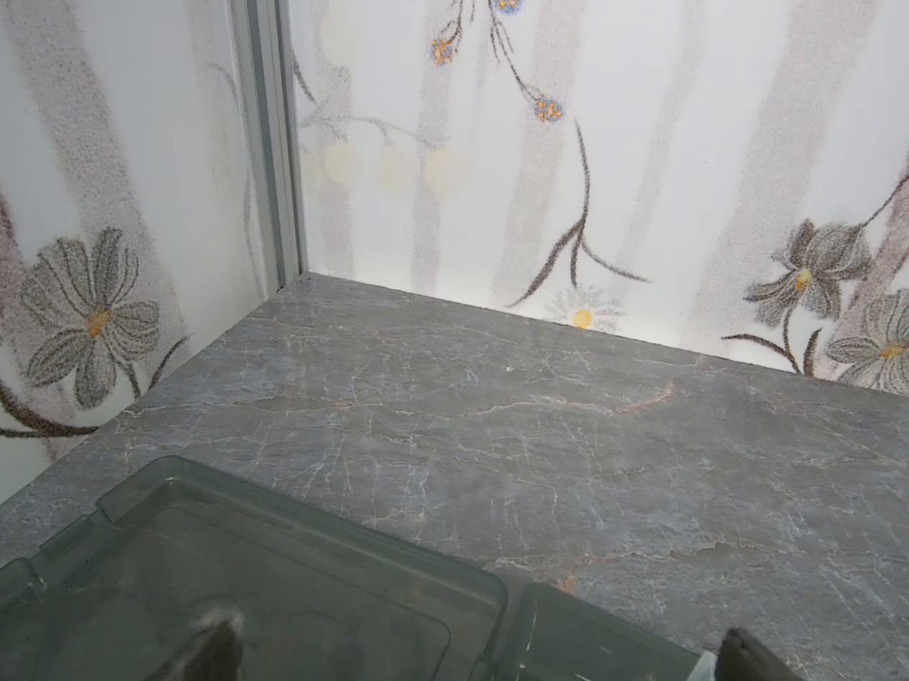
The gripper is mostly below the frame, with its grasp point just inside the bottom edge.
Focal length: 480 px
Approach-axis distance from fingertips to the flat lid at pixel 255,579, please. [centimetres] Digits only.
10

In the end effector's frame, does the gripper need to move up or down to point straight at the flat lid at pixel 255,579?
down

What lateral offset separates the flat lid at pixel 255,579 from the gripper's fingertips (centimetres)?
10 left

